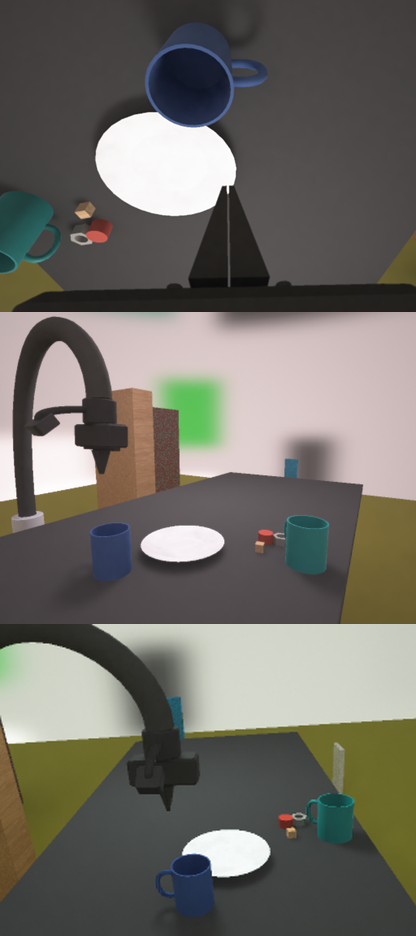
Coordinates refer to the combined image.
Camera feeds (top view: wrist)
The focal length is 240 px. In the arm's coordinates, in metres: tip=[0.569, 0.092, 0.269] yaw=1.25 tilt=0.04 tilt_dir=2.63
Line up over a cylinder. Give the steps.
Cylinder: pixel (99, 231)
Going straight down, the gripper lands at: (225, 66)
Offset right in the picture: about -0.240 m
Offset up in the picture: about -0.301 m
Picture right, in the arm's axes = (cos(yaw), sin(yaw)) = (cos(1.25), sin(1.25)) = (0.315, 0.949)
Picture up, in the arm's axes = (-sin(yaw), cos(yaw)) = (-0.949, 0.315)
Move = offset right * picture right + offset up * picture up = -0.240 * (0.315, 0.949) + (-0.301) * (-0.949, 0.315) = (0.210, -0.323) m
Target = tip + move = (0.569, 0.092) + (0.210, -0.323) = (0.779, -0.231) m
Distance to move = sqrt(0.210^2 + (-0.323)^2) = 0.385 m
Lined up before moving (within 0.02 m)? 0.385 >= 0.02, so no
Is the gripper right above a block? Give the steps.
Block: pixel (85, 210)
Going straight down, the gripper lands at: (225, 66)
Offset right in the picture: about -0.251 m
Offset up in the picture: about -0.248 m
Picture right, in the arm's axes = (cos(yaw), sin(yaw)) = (cos(1.25), sin(1.25)) = (0.315, 0.949)
Picture up, in the arm's axes = (-sin(yaw), cos(yaw)) = (-0.949, 0.315)
Move = offset right * picture right + offset up * picture up = -0.251 * (0.315, 0.949) + (-0.248) * (-0.949, 0.315) = (0.156, -0.316) m
Target = tip + move = (0.569, 0.092) + (0.156, -0.316) = (0.725, -0.224) m
Distance to move = sqrt(0.156^2 + (-0.316)^2) = 0.352 m
Lined up (within 0.02 m)? 0.352 >= 0.02, so no
